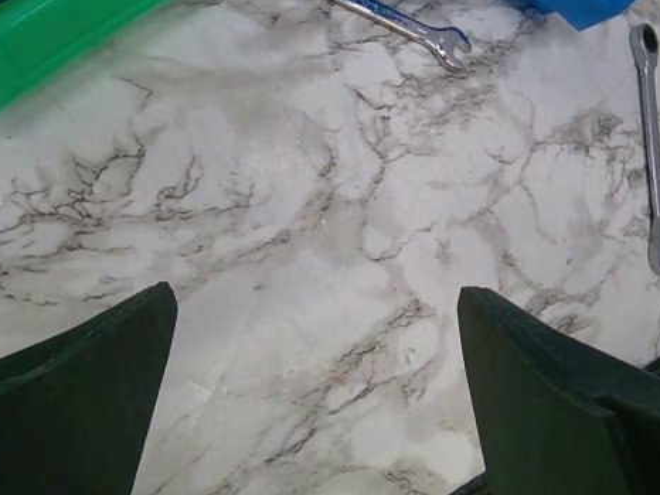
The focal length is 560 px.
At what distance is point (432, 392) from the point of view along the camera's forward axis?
331mm

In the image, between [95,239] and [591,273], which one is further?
[591,273]

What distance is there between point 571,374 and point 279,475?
8.60 inches

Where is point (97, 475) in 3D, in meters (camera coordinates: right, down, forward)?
(-0.042, 0.041, 0.102)

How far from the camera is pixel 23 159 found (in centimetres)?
22.5

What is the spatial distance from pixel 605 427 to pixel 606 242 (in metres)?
0.422

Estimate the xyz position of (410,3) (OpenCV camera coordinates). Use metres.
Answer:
(0.051, -0.157, 0.349)

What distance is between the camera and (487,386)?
0.123 meters

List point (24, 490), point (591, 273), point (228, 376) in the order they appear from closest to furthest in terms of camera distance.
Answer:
1. point (24, 490)
2. point (228, 376)
3. point (591, 273)

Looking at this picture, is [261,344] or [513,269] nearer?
[261,344]

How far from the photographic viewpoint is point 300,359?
0.286 metres

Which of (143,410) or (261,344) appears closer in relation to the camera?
(143,410)

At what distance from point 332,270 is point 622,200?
11.85 inches

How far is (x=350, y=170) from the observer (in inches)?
12.31

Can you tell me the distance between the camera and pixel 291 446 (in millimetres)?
279

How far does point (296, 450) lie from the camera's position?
28.0cm

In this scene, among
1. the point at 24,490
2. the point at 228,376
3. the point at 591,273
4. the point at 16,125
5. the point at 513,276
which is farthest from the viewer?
the point at 591,273

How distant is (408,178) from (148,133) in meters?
0.155

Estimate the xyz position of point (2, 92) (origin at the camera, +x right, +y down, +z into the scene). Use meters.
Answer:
(-0.114, -0.054, 0.192)

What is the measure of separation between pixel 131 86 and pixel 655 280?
0.454 m

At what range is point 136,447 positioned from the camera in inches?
4.80

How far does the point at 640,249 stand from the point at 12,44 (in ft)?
1.571

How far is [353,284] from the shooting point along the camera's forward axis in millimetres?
307
